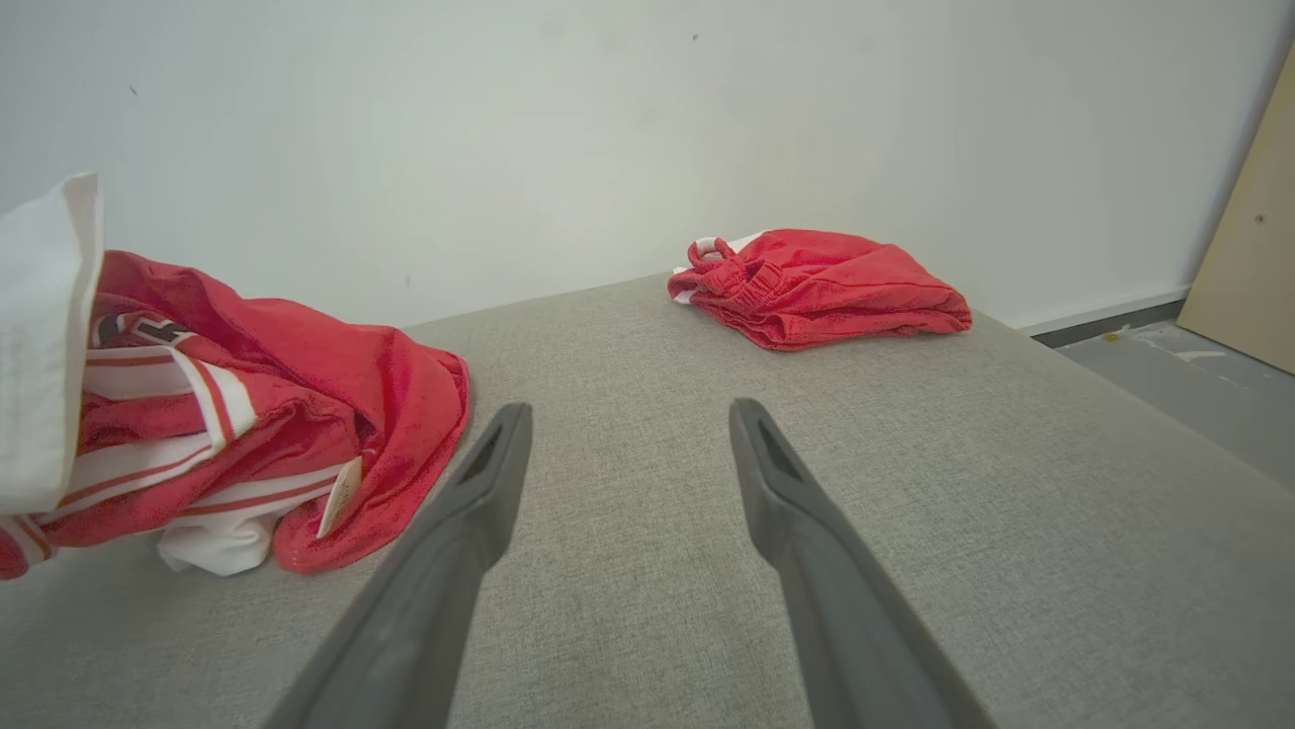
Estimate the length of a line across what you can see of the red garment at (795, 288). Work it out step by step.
True size ≈ 16.9 cm
Endpoints: (683, 301), (929, 274)
Apparent size = √((929 - 683)² + (301 - 274)²) = 247 px
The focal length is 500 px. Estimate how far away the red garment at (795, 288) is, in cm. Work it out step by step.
Distance from the camera = focal length · true size / apparent size = 500 · 16.9 / 247 = 34.2 cm
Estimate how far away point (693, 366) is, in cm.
31.5
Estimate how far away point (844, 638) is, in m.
0.063
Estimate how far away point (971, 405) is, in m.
0.262
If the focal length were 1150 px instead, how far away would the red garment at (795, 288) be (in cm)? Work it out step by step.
Distance from the camera = focal length · true size / apparent size = 1150 · 16.9 / 247 = 78.7 cm
